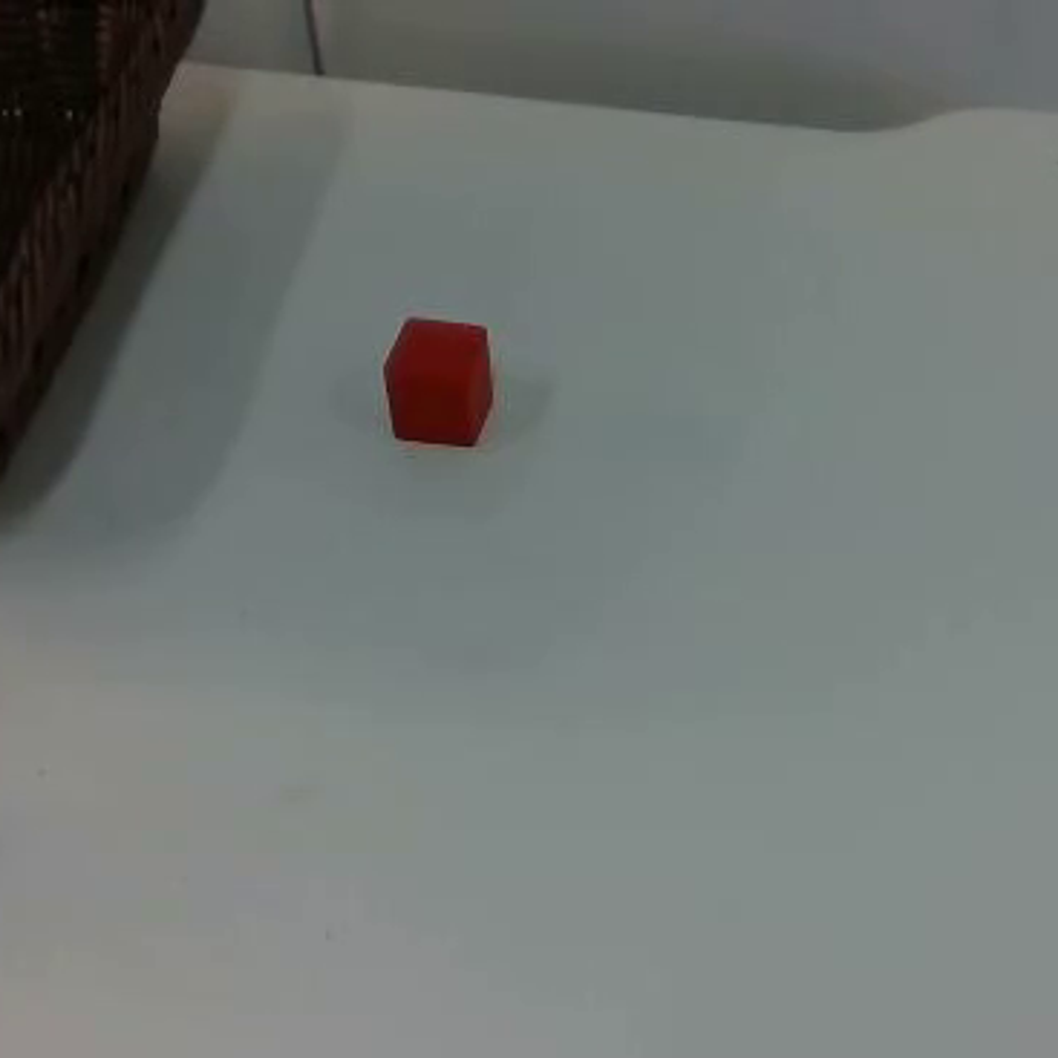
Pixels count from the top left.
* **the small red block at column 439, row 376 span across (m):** 0.035
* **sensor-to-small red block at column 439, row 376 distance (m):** 0.578
